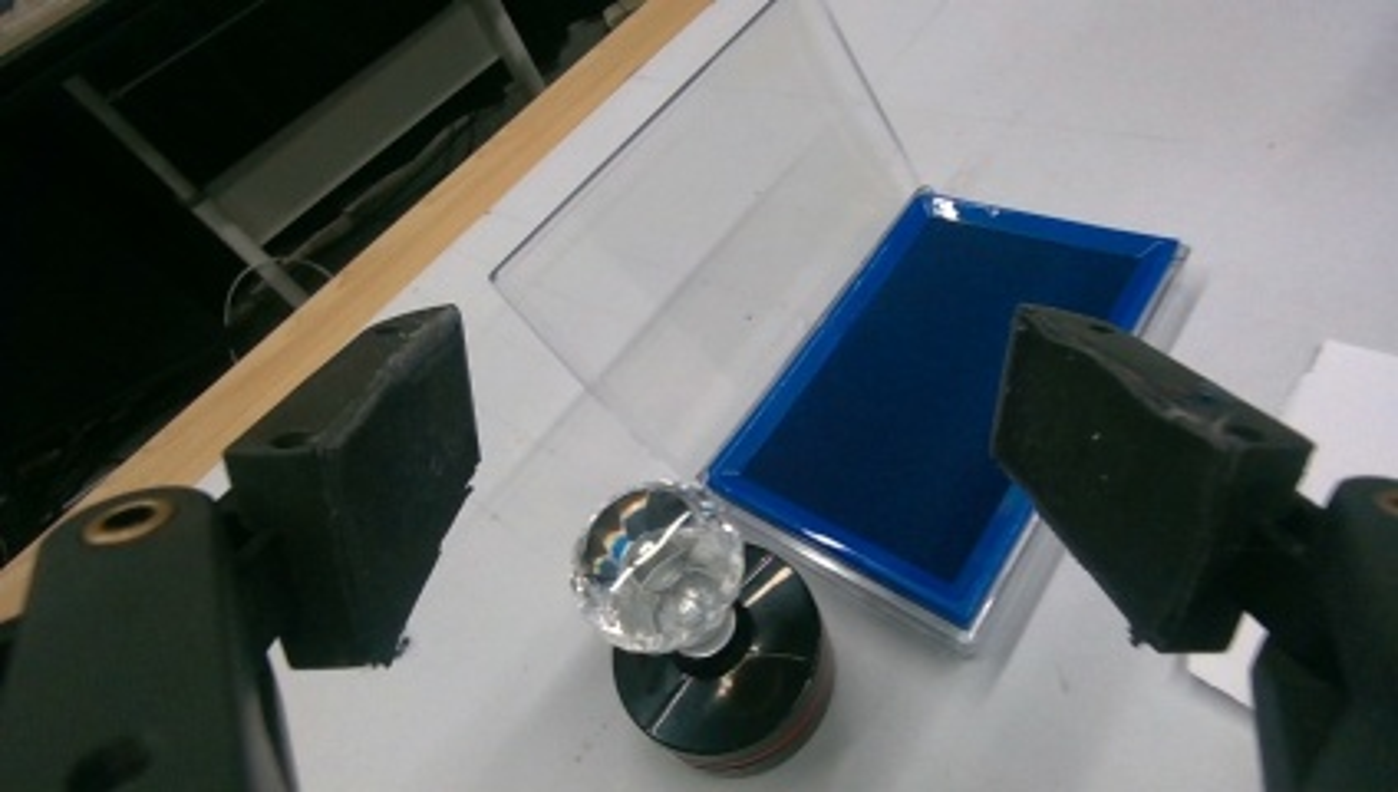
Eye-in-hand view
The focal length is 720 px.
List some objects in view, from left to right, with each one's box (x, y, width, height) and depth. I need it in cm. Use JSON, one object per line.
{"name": "stamp with crystal handle", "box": [570, 482, 264, 294], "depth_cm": 16.4}
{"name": "blue ink pad", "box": [706, 191, 478, 453], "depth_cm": 19.8}
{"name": "white paper", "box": [1187, 340, 211, 366], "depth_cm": 18.0}

